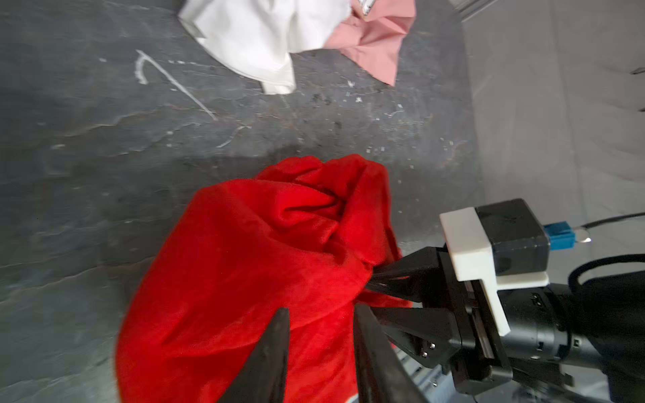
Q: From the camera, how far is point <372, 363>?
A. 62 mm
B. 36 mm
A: A
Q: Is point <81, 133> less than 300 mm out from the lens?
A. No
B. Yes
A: B
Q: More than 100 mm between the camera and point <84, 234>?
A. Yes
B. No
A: A
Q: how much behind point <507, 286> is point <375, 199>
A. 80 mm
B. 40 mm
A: A
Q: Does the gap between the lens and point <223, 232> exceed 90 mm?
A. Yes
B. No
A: A
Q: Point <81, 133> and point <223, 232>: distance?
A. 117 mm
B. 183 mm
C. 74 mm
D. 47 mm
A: A
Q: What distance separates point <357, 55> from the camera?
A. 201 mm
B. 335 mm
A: B
